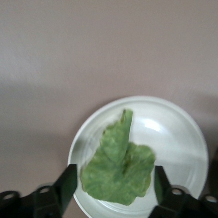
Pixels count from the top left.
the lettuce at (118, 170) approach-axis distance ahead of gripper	8.5 centimetres.
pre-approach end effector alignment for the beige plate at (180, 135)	9.1 centimetres to the right, 1.6 centimetres up.
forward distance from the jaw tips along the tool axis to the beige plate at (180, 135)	10.1 centimetres.
